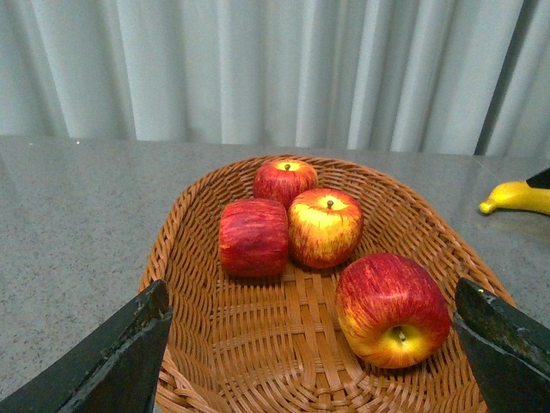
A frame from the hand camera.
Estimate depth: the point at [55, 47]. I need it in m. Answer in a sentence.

Seen from the camera, the point at [55, 47] lies at a depth of 0.579 metres.

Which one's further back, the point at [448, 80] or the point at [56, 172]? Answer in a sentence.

Checking the point at [448, 80] against the point at [56, 172], the farther from the camera turns out to be the point at [448, 80].

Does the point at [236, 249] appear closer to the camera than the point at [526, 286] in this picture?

Yep

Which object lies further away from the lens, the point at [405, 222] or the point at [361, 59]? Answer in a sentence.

Between the point at [361, 59] and the point at [405, 222], the one that lies farther from the camera is the point at [361, 59].

